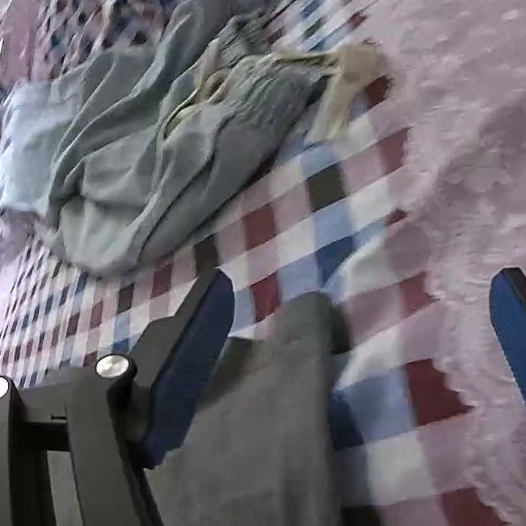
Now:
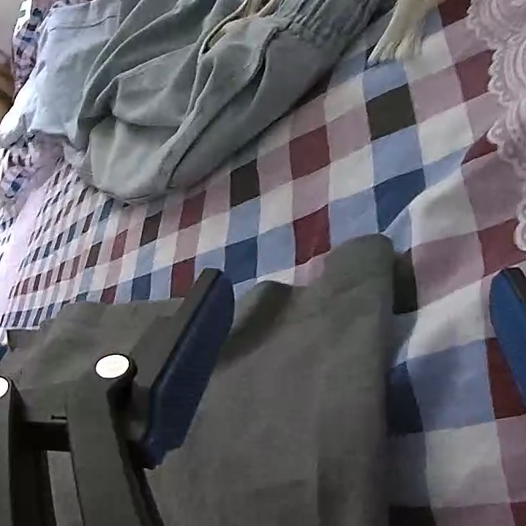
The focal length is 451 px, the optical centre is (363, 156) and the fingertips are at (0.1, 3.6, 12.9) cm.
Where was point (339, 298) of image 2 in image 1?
[290, 344]
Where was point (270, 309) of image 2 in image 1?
[236, 360]
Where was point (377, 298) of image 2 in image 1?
[319, 342]
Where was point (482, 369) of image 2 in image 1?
[405, 391]
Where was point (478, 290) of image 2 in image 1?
[398, 330]
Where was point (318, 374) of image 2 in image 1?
[277, 406]
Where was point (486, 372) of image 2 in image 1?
[408, 393]
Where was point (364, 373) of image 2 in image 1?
[313, 402]
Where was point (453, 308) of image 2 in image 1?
[380, 345]
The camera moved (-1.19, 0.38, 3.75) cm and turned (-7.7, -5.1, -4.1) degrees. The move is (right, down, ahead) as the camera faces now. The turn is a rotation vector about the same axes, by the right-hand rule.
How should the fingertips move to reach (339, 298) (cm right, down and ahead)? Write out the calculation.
In image 1: (290, 344)
Lens distortion: too large to triangulate
Depth: about 16.2 cm
Right of the camera: about -0.9 cm
Down from the camera: about 5.3 cm
From the fingertips = (right, down, depth) - fingertips = (-0.9, 5.3, 16.2) - (0.1, 3.6, 12.9) = (-1.0, 1.7, 3.3) cm
Between the fingers? no
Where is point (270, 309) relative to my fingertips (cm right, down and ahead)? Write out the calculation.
In image 1: (236, 360)
Lens distortion: too large to triangulate
Depth: about 18.1 cm
Right of the camera: about -4.0 cm
Down from the camera: about 6.5 cm
From the fingertips = (right, down, depth) - fingertips = (-4.0, 6.5, 18.1) - (0.1, 3.6, 12.9) = (-4.1, 2.9, 5.2) cm
Between the fingers? no
